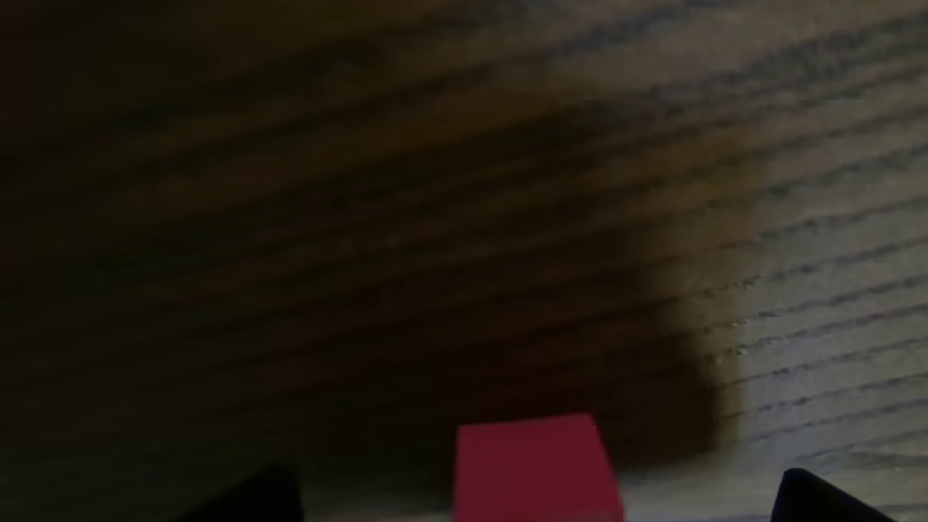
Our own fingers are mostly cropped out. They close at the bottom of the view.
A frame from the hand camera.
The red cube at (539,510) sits 20 mm from the gripper's fingertips.
